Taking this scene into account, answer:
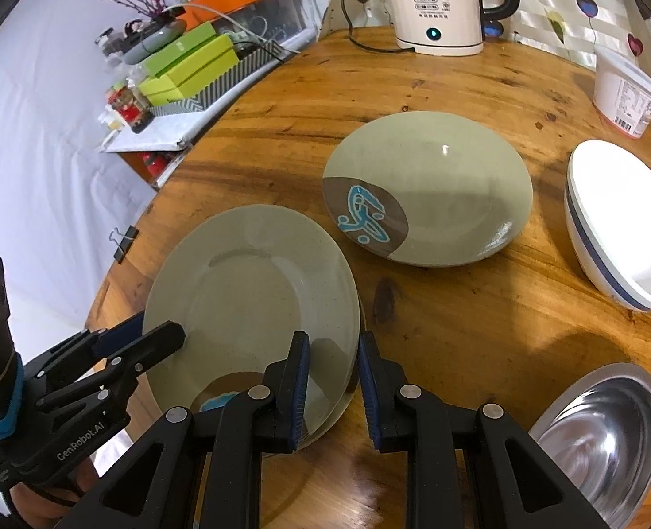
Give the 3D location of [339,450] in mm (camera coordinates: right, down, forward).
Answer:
(8, 104, 127)

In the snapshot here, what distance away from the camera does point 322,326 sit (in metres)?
0.125

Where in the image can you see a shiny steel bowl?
[596,447]

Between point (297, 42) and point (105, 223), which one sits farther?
point (105, 223)

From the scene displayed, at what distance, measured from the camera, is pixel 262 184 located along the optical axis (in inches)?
9.41

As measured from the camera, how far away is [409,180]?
0.181 m

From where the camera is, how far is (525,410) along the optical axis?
0.339 ft

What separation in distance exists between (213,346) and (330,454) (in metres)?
0.093

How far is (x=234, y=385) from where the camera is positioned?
5.22 inches

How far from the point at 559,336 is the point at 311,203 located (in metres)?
0.200

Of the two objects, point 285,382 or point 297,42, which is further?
point 297,42

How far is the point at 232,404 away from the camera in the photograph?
6.9 centimetres

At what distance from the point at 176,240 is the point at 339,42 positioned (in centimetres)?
45.3

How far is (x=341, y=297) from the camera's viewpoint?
12.5cm

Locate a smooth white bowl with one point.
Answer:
(621, 230)

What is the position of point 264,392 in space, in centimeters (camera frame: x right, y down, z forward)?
(-1.9, 3.9, 7.6)

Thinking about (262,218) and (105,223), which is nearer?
(262,218)

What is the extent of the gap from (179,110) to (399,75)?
428 millimetres

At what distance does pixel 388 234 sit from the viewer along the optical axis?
6.24 inches
